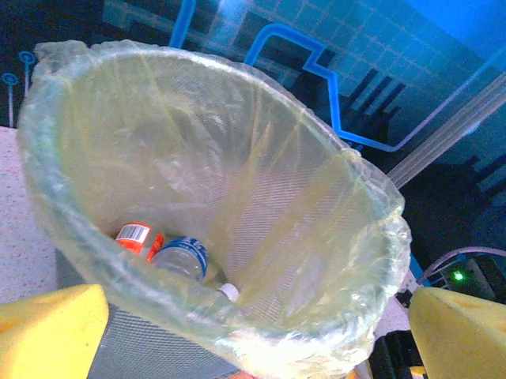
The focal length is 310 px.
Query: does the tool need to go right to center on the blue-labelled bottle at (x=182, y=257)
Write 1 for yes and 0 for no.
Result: 0
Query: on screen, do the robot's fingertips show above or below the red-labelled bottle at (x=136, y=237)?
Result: below
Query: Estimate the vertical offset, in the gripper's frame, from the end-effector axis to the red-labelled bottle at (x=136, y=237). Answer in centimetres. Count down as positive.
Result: 16
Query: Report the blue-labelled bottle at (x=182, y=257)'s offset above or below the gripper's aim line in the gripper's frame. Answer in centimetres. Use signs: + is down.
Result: 17
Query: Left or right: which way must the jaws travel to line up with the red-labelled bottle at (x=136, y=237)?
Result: left
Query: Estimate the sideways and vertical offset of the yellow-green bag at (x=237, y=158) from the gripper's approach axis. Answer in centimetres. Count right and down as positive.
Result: -3, 6
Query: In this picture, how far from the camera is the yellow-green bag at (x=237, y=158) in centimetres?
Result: 37
